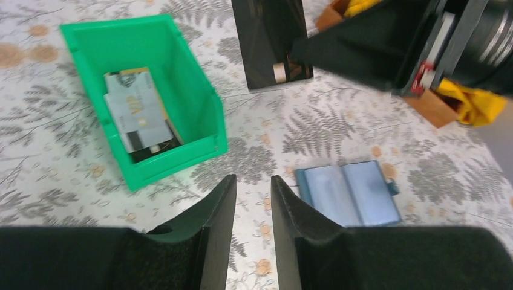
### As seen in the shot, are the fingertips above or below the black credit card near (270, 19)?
Below

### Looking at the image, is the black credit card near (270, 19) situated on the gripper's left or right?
right

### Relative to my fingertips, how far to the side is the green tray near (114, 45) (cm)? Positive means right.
-16.7

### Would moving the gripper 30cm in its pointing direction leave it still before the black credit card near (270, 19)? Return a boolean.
False

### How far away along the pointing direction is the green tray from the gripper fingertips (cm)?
20.7

